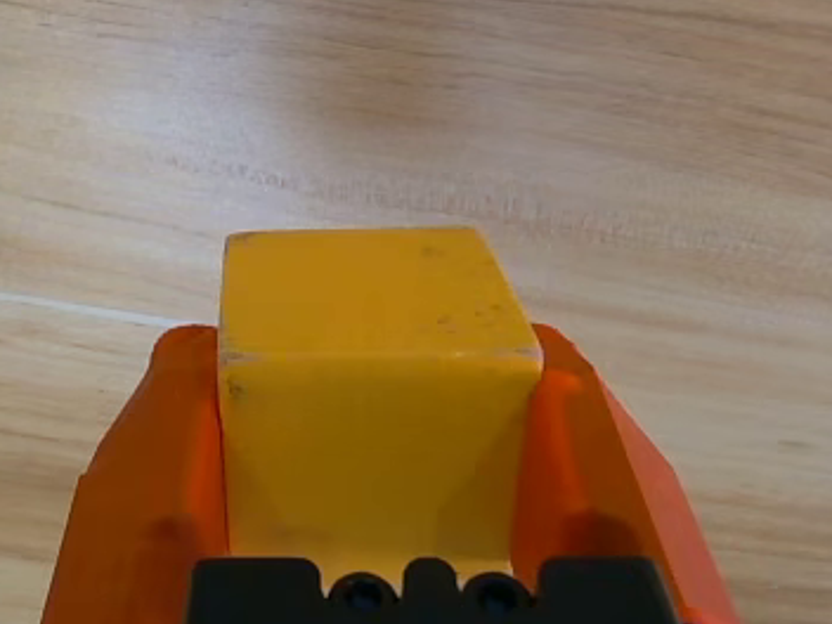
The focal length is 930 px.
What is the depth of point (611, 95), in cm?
23.2
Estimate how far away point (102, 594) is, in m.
0.093
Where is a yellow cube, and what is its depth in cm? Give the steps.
Position in the image: (379, 351)
Opposite edges: (220, 409), (525, 402)
Size in pixels = sqrt((525 - 220)^2 + (409 - 402)^2) = 305 px
Physical size: about 4.1 cm
Depth = focal length * physical size / size in pixels = 930 * 4.1 / 305 = 12.5 cm
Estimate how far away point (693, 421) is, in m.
0.268
